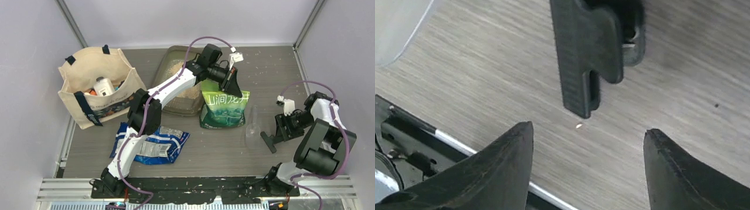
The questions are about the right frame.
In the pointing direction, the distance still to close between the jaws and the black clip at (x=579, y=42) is 41 mm.
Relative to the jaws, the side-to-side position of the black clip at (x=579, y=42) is 4 mm to the left.
